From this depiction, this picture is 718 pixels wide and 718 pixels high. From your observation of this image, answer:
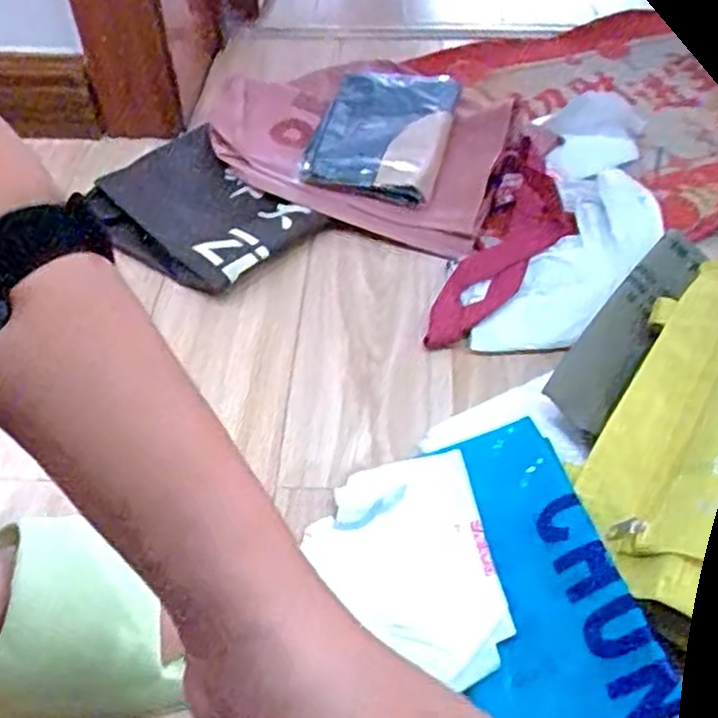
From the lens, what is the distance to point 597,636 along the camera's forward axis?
1.312ft

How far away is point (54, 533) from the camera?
43.5cm

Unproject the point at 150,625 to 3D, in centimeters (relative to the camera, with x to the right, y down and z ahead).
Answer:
(-10.7, 13.7, 39.3)

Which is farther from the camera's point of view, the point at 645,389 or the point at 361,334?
the point at 361,334

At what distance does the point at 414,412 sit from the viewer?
0.57m

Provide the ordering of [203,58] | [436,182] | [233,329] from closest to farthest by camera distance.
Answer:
[233,329], [436,182], [203,58]

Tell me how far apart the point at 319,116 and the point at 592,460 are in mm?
458

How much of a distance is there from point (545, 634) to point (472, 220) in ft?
1.26

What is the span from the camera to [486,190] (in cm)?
70.8

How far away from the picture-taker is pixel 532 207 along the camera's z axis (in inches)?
27.69

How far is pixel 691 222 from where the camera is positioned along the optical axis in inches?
27.58

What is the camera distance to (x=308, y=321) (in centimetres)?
63.4

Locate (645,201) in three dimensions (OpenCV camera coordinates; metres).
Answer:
(0.247, -0.136, 0.660)

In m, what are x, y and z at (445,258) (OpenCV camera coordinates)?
(0.076, -0.088, 0.674)

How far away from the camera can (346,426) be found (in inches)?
22.75

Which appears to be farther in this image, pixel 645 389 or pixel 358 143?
pixel 358 143

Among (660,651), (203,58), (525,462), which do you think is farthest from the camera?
(203,58)

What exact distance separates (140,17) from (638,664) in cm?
68.4

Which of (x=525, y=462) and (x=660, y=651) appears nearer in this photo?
(x=660, y=651)

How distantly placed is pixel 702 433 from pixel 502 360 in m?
0.18

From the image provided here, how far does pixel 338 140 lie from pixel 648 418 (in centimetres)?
40.5

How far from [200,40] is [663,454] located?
2.594 ft

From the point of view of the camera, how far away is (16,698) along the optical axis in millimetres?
410
